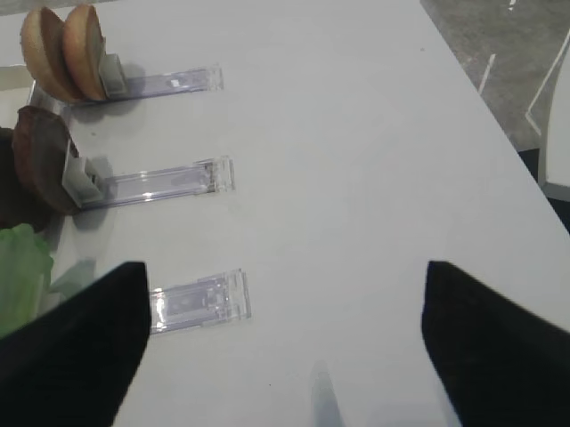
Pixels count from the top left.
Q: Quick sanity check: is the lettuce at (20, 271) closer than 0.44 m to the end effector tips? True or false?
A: True.
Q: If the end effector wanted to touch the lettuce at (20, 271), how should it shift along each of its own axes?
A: 0.172 m to the left, 0.080 m down, 0.144 m forward.
